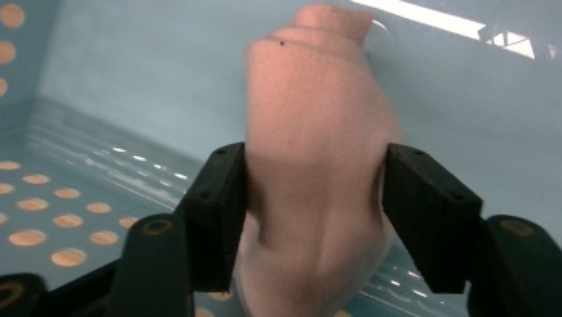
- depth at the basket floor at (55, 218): 12.0 cm.
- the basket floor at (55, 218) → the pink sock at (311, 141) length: 10.0 cm.
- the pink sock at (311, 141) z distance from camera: 7.8 cm.
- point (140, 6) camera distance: 14.7 cm.
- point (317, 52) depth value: 8.4 cm.
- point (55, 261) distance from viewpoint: 10.1 cm.
